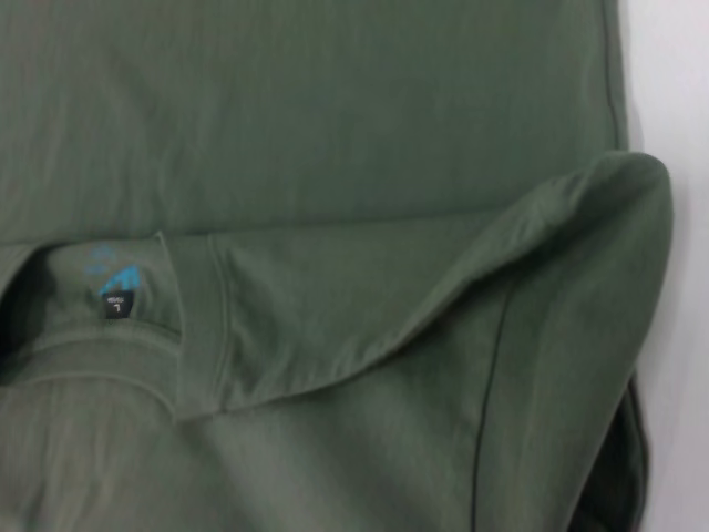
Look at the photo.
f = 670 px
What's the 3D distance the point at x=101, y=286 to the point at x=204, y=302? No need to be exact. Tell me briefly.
roughly 78 millimeters

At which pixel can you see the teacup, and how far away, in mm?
I can't tell, because I don't see any teacup.

